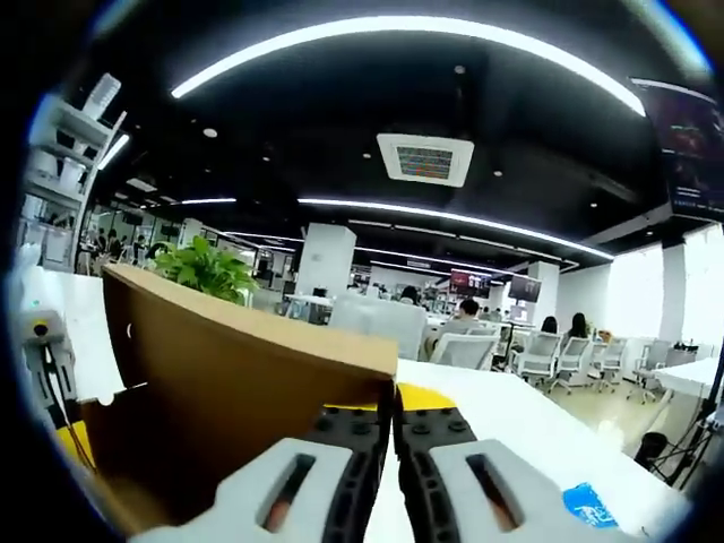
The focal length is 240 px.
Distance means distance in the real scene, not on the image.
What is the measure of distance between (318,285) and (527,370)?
3823mm

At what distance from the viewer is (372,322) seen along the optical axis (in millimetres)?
1127

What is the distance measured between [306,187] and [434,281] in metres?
2.883

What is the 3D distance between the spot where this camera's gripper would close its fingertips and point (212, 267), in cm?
66.4

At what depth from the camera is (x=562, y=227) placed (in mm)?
3276

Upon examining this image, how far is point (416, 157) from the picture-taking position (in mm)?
2329

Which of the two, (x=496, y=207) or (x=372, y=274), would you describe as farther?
(x=372, y=274)

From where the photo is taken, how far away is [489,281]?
3.280 meters

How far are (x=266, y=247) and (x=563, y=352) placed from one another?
5591mm

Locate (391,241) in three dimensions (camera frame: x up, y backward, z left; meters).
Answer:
(0.669, -4.614, -0.215)

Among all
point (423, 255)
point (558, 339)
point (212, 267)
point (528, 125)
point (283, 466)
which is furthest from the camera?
point (423, 255)

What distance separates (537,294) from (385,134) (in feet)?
10.075

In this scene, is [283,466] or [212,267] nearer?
[283,466]

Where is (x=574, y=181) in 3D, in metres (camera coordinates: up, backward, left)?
(1.178, -2.061, -2.409)

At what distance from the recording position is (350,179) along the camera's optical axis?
3303 millimetres

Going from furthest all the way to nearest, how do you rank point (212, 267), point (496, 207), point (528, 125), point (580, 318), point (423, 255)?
point (423, 255) → point (496, 207) → point (580, 318) → point (528, 125) → point (212, 267)

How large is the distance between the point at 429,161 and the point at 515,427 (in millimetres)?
2515

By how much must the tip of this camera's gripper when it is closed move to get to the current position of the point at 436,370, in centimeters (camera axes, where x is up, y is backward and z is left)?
(-32.7, -76.5, -21.1)

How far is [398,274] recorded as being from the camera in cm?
458.6

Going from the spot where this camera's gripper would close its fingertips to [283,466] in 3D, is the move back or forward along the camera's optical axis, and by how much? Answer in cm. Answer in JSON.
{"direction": "back", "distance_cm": 8.1}

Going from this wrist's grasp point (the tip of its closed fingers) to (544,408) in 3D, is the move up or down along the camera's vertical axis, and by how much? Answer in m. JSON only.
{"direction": "down", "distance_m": 0.348}

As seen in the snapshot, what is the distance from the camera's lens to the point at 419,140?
203.4 cm

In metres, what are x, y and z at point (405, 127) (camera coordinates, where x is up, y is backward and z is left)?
(1.524, -2.092, -0.252)

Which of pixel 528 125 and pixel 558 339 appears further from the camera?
pixel 558 339

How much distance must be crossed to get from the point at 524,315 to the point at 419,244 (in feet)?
7.755

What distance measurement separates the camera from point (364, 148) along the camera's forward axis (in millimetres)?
2559

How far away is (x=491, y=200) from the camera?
3.147 meters
